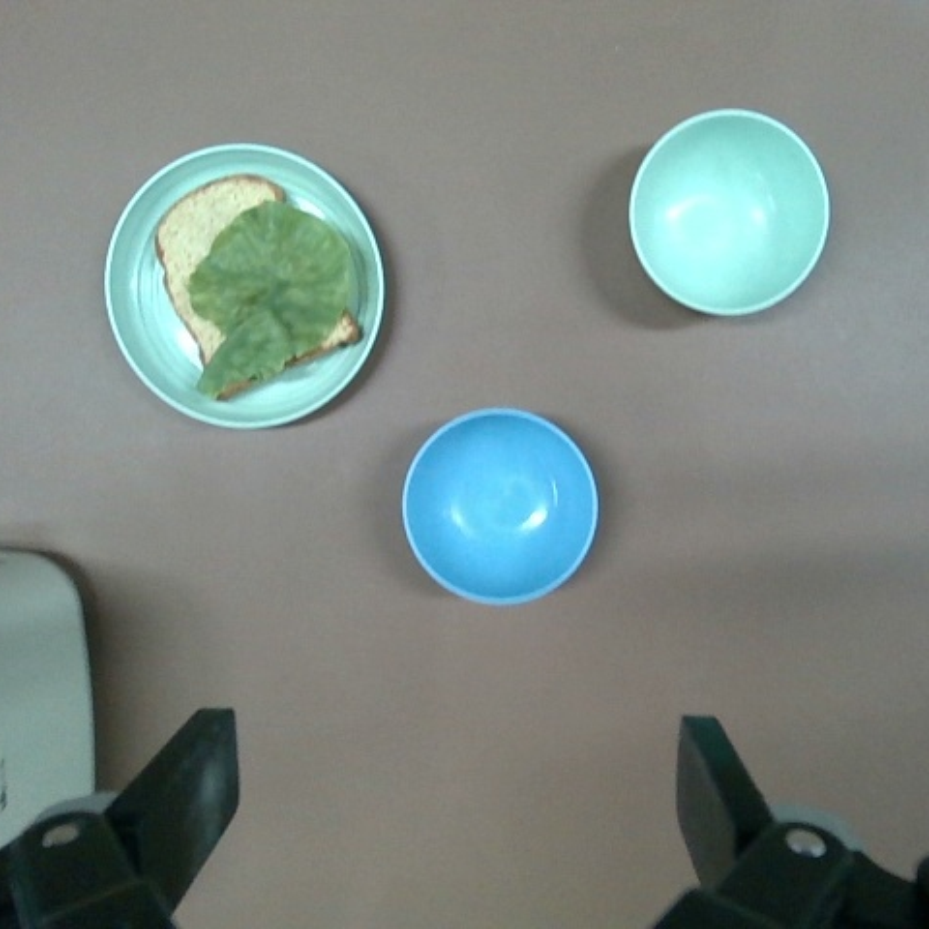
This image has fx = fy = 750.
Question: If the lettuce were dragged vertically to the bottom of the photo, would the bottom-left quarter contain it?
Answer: yes

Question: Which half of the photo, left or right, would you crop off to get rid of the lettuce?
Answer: left

